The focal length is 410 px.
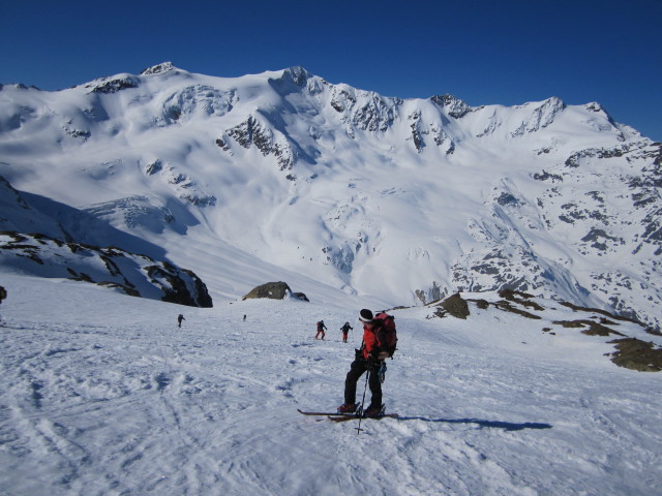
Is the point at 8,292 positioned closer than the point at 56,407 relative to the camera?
No

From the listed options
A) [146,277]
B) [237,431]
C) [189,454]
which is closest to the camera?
[189,454]

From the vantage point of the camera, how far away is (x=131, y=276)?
66.8 m

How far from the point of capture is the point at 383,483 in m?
5.51

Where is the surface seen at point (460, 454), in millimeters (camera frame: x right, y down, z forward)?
(2082, 3309, 6613)

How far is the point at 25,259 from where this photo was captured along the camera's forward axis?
171ft

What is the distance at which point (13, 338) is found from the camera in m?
13.8

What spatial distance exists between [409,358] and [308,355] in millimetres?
5391

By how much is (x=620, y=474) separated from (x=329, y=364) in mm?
10241

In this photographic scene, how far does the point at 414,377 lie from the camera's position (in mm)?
14070

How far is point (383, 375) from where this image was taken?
25.2ft

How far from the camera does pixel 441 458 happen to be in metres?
6.38

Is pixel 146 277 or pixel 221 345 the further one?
pixel 146 277

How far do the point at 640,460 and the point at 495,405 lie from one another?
359cm

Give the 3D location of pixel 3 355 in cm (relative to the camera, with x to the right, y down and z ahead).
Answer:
(-842, 278, 1061)

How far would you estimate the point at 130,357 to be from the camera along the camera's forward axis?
12602mm

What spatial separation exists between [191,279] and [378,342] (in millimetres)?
74729

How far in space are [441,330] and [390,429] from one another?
1444 inches

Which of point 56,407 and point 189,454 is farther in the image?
point 56,407

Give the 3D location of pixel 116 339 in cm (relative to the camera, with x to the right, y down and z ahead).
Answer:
(-861, 367, 1655)

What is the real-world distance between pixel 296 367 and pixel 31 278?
1695 inches

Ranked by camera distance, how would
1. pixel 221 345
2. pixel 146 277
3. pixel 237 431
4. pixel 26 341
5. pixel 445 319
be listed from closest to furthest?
pixel 237 431 → pixel 26 341 → pixel 221 345 → pixel 445 319 → pixel 146 277

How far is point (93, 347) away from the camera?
13.5 m
